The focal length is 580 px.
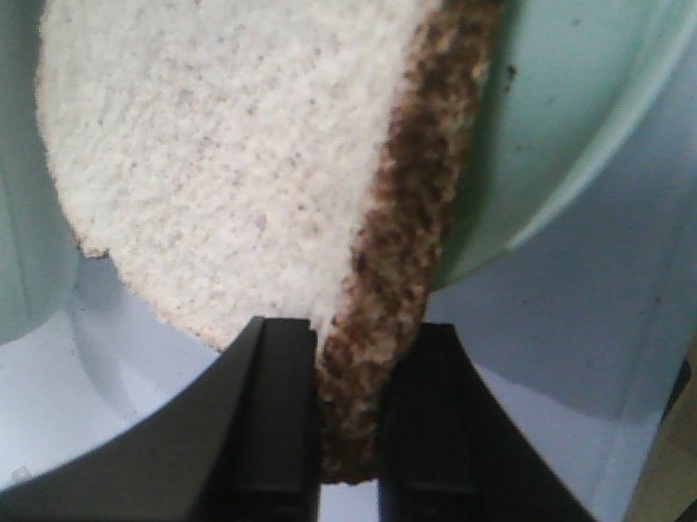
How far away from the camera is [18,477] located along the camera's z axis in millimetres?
441

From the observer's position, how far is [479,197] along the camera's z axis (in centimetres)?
10.9

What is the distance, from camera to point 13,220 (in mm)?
206

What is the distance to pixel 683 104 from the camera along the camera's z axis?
95mm

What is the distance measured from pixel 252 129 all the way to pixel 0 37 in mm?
113

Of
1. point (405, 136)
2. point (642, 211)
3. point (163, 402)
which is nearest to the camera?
point (405, 136)

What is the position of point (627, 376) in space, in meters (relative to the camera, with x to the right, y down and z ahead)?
(0.056, 0.023, 0.118)

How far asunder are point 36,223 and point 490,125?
0.180 meters

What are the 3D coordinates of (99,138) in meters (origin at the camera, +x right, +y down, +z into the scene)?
(-0.073, -0.036, 0.170)

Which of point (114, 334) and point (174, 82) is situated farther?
point (114, 334)

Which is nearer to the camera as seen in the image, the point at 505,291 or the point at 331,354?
the point at 331,354

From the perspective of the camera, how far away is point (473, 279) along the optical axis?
0.435 ft

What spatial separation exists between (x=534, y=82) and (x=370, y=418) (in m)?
0.064

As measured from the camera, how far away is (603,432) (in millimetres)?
126

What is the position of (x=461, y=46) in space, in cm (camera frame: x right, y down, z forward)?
(1.6, -3.1, 8.2)

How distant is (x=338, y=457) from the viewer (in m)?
0.102

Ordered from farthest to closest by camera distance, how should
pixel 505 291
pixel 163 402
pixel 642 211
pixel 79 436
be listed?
pixel 79 436 → pixel 163 402 → pixel 505 291 → pixel 642 211

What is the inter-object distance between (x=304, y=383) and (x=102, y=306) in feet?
0.648

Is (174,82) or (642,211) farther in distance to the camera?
(174,82)

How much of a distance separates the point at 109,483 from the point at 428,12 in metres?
0.074

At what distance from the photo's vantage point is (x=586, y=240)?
11.3 centimetres

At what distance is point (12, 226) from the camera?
20.7cm

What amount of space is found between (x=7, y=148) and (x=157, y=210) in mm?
78
